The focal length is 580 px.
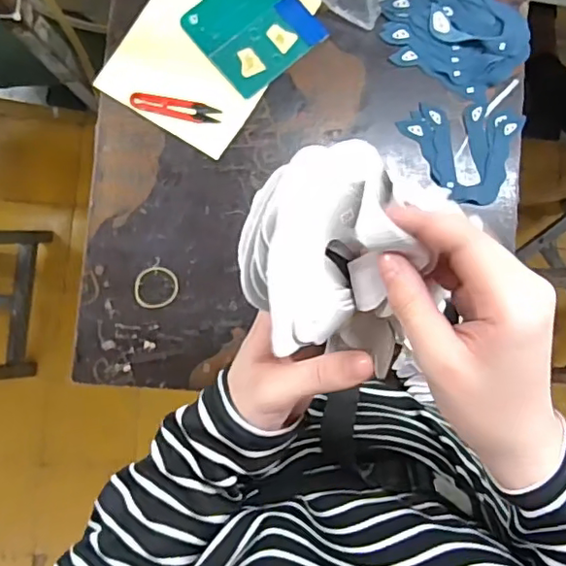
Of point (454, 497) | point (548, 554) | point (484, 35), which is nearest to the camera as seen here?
point (548, 554)

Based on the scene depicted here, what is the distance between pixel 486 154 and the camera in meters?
0.677

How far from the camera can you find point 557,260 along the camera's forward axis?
4.223ft

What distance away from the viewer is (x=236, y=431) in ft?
1.033

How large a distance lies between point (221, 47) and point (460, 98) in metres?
0.291

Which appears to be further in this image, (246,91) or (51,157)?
(51,157)

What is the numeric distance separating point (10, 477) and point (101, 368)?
38.63 inches

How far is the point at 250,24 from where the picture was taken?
2.194 ft

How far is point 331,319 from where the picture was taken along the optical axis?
280 mm

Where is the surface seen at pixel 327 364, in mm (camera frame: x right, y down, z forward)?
(23, 40, 291)

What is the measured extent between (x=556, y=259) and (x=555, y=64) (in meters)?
0.470

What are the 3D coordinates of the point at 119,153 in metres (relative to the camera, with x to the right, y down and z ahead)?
(-0.178, -0.146, 0.666)

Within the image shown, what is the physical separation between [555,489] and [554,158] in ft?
4.301

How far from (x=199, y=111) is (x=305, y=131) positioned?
122mm

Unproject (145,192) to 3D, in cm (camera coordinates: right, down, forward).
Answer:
(-15.2, -10.3, 67.2)

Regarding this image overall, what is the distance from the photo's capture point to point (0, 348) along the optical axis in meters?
1.322

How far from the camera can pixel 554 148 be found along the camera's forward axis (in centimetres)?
138.0

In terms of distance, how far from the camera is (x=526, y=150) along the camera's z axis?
1431mm

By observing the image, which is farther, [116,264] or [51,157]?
[51,157]

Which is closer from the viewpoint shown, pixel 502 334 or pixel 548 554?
pixel 502 334

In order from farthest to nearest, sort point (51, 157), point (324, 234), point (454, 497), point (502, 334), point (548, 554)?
point (51, 157)
point (454, 497)
point (548, 554)
point (324, 234)
point (502, 334)

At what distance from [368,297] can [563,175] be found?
4.305ft

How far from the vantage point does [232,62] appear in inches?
26.41
